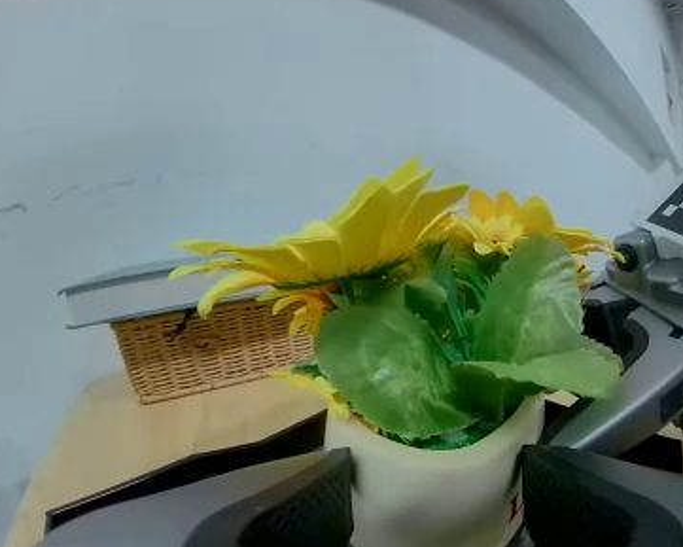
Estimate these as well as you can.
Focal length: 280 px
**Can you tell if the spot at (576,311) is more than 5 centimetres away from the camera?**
yes

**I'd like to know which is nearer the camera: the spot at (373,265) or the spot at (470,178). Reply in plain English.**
The spot at (373,265) is nearer the lens.

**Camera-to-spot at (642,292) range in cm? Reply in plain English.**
I'd estimate 9.5 centimetres.

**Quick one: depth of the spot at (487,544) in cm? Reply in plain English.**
It's about 7.1 centimetres away.

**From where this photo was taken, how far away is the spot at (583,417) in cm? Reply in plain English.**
7.5 centimetres from the camera.

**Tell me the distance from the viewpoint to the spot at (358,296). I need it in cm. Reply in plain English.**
9.9 centimetres, roughly.

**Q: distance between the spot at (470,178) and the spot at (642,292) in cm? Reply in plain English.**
Straight line: 53.9 centimetres.

